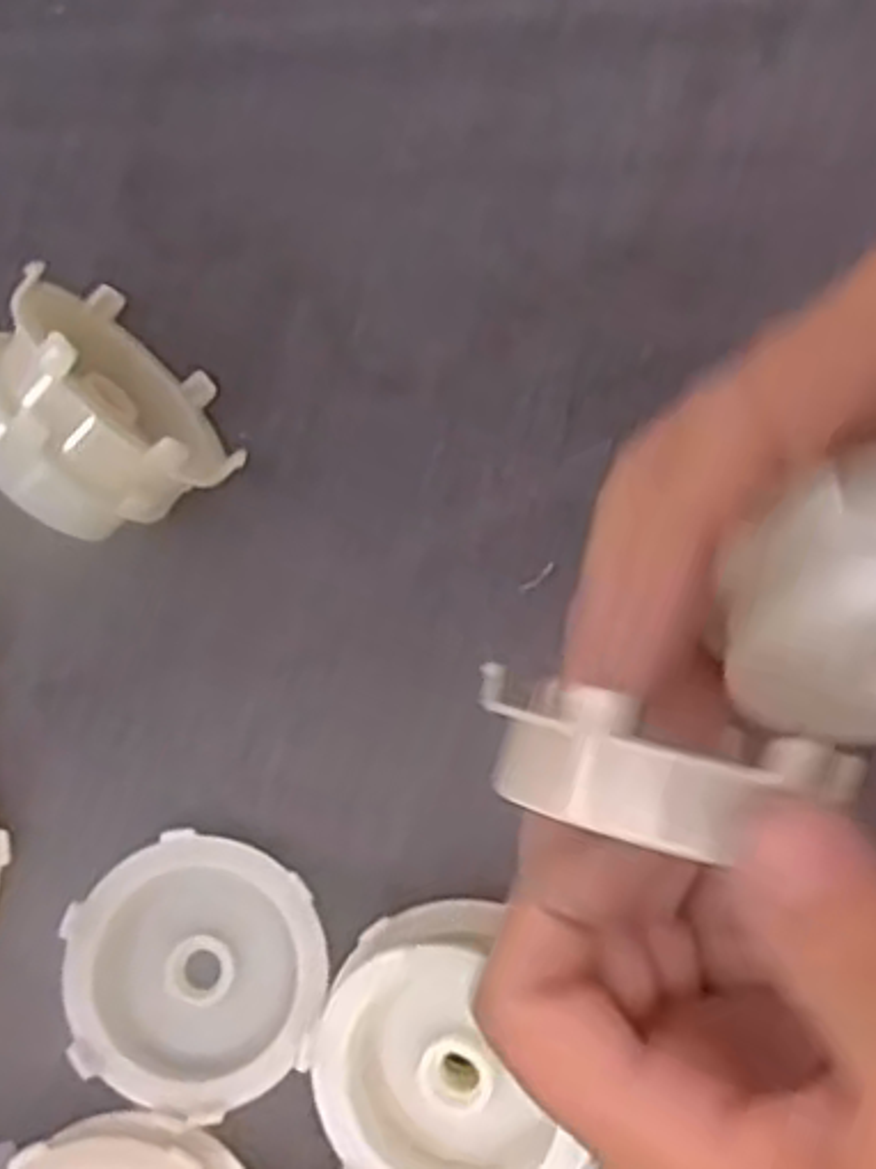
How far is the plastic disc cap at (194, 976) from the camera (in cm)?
26.6
